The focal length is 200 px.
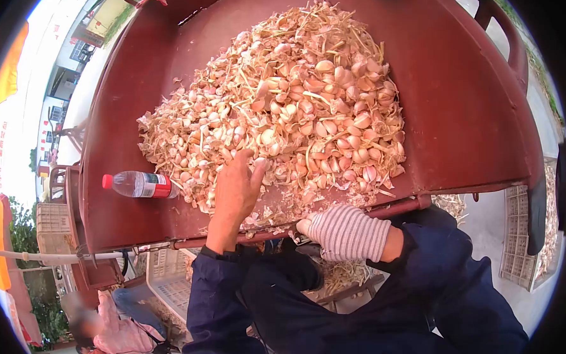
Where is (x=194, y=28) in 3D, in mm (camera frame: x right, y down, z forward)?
(-399, -699, 643)

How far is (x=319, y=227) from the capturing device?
0.26m

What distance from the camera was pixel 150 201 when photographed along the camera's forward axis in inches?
16.07

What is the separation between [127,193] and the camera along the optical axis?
0.37m

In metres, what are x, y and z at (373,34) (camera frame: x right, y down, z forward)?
(0.164, -0.257, 0.252)

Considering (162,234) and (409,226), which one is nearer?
(409,226)

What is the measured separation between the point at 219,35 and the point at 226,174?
1.960 feet

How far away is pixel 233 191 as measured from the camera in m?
0.28

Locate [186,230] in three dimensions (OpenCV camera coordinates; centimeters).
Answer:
(-26.4, 14.3, 47.2)

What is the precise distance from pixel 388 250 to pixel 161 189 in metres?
0.50

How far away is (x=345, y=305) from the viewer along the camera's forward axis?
64.8 centimetres

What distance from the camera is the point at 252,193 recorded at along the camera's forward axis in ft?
0.98

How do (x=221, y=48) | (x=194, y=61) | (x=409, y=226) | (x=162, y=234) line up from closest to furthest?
(x=409, y=226), (x=162, y=234), (x=221, y=48), (x=194, y=61)

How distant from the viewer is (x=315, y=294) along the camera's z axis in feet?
2.33

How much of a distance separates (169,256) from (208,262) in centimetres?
92.8

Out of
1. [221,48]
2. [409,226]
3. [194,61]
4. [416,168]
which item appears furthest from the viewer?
[194,61]

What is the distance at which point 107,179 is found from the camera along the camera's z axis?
0.957 feet

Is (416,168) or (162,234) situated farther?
(162,234)

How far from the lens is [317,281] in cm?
65.8

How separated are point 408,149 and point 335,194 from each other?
162 mm

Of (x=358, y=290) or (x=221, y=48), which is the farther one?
(x=358, y=290)

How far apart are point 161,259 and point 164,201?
0.59 meters

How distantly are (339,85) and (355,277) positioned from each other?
682 millimetres
